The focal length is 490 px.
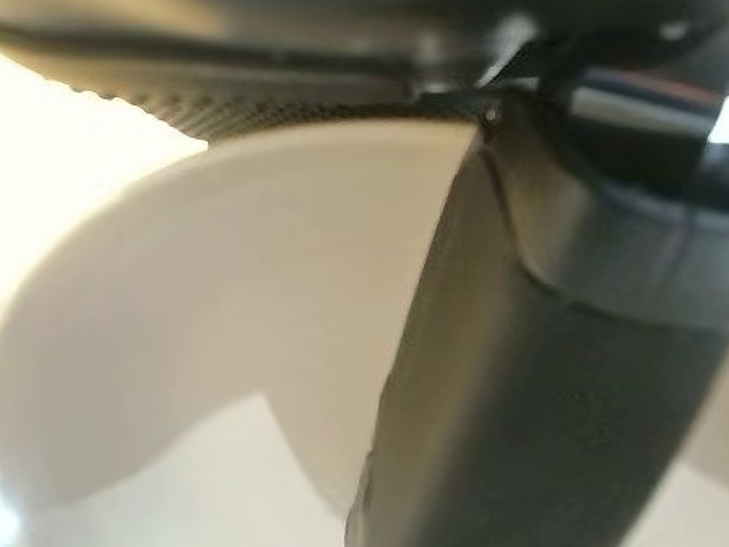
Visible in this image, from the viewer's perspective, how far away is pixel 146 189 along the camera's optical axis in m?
0.094

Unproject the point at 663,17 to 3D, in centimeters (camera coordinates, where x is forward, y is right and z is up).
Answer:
(5.0, 3.0, 2.6)

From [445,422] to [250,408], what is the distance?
8.9 cm

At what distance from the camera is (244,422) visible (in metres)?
0.144

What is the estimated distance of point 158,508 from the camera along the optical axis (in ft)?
0.493

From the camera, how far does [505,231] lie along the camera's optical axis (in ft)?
0.180

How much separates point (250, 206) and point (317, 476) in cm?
8.9

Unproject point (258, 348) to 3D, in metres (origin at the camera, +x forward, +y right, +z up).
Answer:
(0.128, -0.027, -0.019)

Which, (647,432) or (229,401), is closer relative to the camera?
(647,432)

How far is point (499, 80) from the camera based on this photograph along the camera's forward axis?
5.5 cm

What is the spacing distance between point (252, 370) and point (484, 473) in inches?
3.21

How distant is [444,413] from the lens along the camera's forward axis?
0.213ft

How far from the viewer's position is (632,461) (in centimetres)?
6.3

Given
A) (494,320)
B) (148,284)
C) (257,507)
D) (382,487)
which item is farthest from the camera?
(257,507)

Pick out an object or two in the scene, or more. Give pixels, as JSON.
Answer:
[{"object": "plate", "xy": [202, 419]}]

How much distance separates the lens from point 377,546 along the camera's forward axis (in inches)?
3.23

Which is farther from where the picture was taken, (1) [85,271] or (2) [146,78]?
(1) [85,271]
